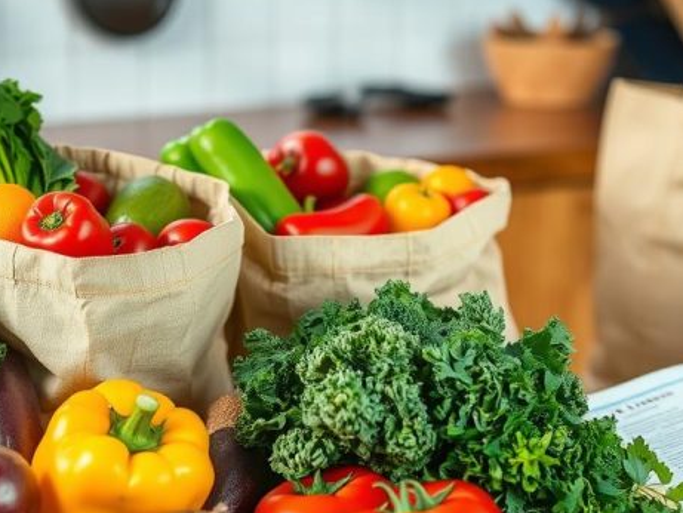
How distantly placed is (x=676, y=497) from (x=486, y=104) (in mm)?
2376

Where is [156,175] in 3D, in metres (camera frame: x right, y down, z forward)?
(-0.17, -0.07, 1.62)

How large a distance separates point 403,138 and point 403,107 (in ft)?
1.25

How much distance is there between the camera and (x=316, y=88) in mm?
3675

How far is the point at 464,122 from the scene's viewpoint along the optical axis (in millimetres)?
3405

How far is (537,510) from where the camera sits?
1.31m

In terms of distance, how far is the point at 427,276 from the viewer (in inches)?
62.7

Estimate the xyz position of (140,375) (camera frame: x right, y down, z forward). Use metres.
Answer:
(-0.16, 0.10, 1.42)

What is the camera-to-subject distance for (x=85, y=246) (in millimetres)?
1390

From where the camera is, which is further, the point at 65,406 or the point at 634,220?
the point at 634,220

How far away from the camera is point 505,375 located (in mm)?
1294

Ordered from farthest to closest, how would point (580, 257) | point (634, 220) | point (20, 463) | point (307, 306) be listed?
point (580, 257), point (634, 220), point (307, 306), point (20, 463)

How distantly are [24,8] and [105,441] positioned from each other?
7.17ft

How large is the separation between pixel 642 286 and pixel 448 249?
2.64ft

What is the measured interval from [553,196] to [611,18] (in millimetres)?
938

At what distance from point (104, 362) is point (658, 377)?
59cm

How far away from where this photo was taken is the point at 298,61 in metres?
3.64

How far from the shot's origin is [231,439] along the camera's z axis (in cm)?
137

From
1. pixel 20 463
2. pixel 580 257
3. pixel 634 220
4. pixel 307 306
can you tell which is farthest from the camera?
pixel 580 257

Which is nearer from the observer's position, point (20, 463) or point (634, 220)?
point (20, 463)

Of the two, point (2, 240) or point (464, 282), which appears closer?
point (2, 240)

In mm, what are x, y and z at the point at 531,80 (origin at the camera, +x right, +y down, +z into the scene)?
(391, -362, 3611)

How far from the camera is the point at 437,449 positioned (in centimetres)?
131
